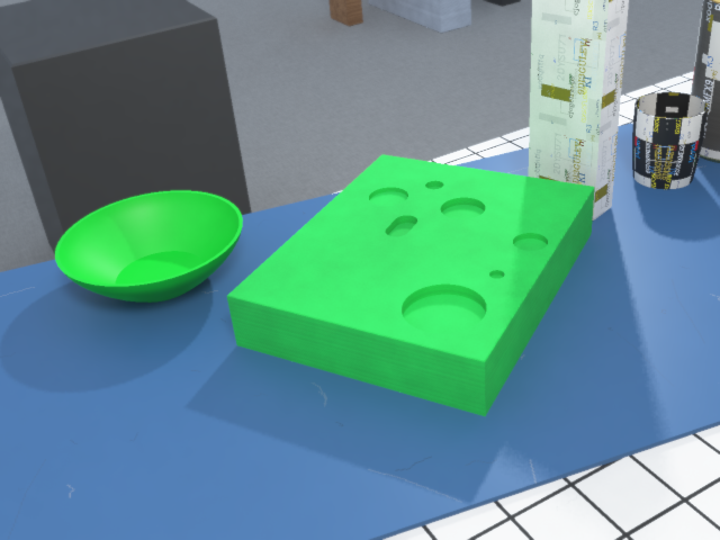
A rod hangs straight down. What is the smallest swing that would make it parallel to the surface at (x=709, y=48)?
0 deg.

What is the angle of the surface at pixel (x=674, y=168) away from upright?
5 deg.

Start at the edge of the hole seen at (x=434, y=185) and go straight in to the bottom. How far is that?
0.004 metres.

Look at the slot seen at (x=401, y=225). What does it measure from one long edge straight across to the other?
0.015 metres.

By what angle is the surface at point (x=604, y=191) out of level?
90 deg.

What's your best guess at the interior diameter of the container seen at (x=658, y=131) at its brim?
0.047 metres.

